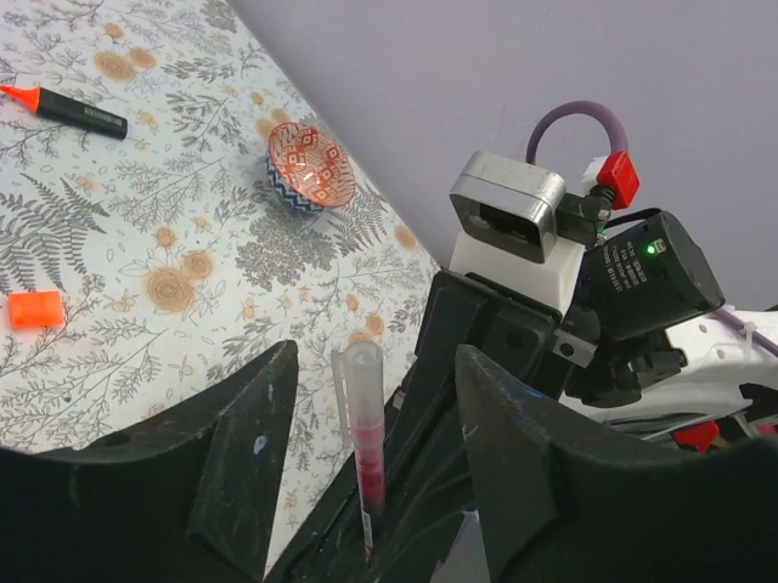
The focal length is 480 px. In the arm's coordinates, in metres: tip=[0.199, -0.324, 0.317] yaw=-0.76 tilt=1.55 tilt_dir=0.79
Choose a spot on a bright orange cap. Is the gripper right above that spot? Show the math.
Bright orange cap: at (37, 309)
Where the gripper would land: (109, 519)
Error right in the image ≈ -0.097 m
Error up in the image ≈ 0.125 m
Image right, in the arm's axes = (cos(yaw), sin(yaw)) = (cos(-0.76), sin(-0.76)) = (0.725, -0.689)
Image up, in the arm's axes = (-sin(yaw), cos(yaw)) = (0.689, 0.725)
Move = error right × image right + error up × image up = -0.097 × (0.725, -0.689) + 0.125 × (0.689, 0.725) = (0.016, 0.157) m
Target = tip + move = (0.199, -0.324) + (0.016, 0.157) = (0.215, -0.167) m
Distance to move = √(0.016² + 0.157²) = 0.158 m
Lined up (within 0.02 m)? 0.158 ≥ 0.02, so no
